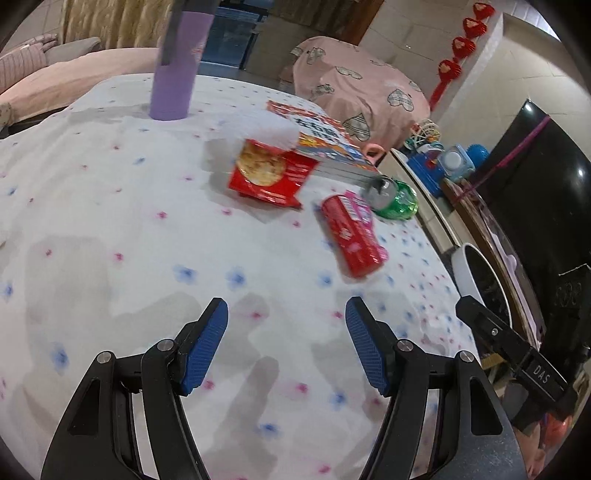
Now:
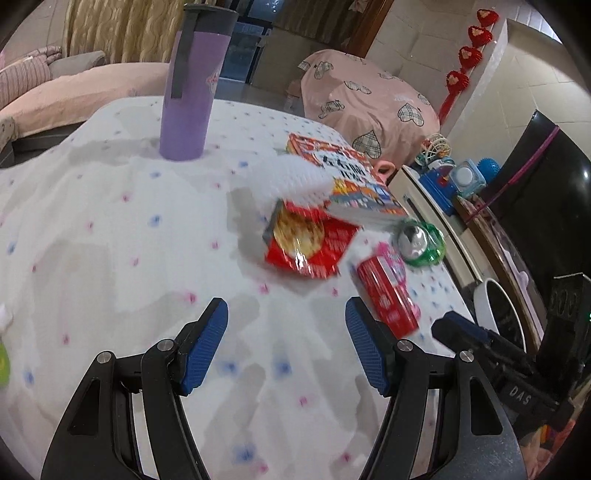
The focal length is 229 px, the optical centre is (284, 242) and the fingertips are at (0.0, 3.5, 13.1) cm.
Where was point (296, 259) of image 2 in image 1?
[257, 186]
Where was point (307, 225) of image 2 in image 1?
[269, 160]
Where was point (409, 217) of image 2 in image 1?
[379, 174]
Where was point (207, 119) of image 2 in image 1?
[192, 86]
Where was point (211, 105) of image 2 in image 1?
[195, 72]
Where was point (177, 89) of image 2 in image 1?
[166, 58]
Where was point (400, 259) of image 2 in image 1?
[368, 207]
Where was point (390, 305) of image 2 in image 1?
[351, 237]
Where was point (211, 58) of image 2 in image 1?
[197, 33]
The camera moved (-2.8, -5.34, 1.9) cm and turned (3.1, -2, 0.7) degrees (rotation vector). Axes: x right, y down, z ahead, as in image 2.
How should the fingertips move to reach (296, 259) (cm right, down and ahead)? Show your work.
Match in image 1: (257, 186)
Lens distortion: small
Without the rotation = (257, 186) rotated by (-3.1, 2, -0.7) degrees = (265, 199)
Shift in y = 199 - 259 = -60 px
Pixels from centre = 199 - 242 = -43 px
Depth = (focal length * move down - pixels from centre * move ahead) / shift = (229 * (-5.34) - (-43) * 1.9) / (-60) = (-1222.86 - (-81.7)) / (-60) = -1141.16 / (-60) = 19.0 cm
Right of the camera = (x - centre x) * depth / focal length = (296 - 284) * 19.0 / 229 = 1.0 cm
Down from the camera = (y - centre y) * depth / focal length = (259 - 242) * 19.0 / 229 = 1.4 cm
From the fingertips = (right, down, depth) - fingertips = (1.0, 1.4, 19.0) - (0.0, 3.5, 13.1) = (1.0, -2.1, 5.9) cm
Between the fingers? no
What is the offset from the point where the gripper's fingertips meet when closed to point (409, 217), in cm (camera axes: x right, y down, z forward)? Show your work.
Match in image 1: (379, 174)
Lens distortion: too large to triangulate
Depth ≈ 30.8 cm
Right of the camera ≈ 18.8 cm
Down from the camera ≈ -3.8 cm
From the fingertips = (right, down, depth) - fingertips = (18.8, -3.8, 30.8) - (0.0, 3.5, 13.1) = (18.8, -7.3, 17.7) cm
Between the fingers? no
